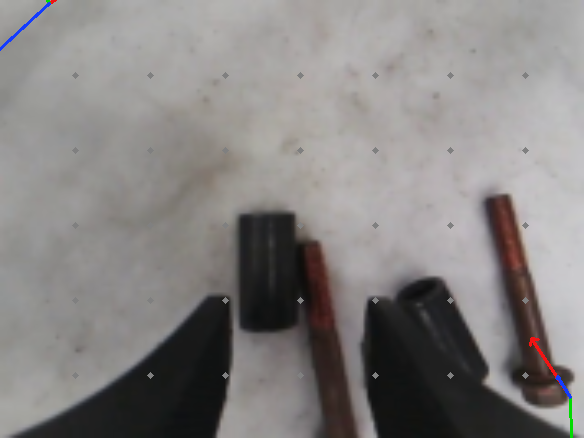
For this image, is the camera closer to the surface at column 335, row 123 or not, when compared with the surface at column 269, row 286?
No.
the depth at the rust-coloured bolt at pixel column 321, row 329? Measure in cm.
13.9
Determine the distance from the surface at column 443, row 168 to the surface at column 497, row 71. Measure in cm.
4.5
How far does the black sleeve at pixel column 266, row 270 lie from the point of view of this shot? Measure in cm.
12.9
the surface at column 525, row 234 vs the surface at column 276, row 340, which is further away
surface at column 525, row 234
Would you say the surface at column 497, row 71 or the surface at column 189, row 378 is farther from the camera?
surface at column 497, row 71
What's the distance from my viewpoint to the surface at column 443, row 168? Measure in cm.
16.5
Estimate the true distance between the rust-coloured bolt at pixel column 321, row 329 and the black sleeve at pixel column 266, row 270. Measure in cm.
2.7
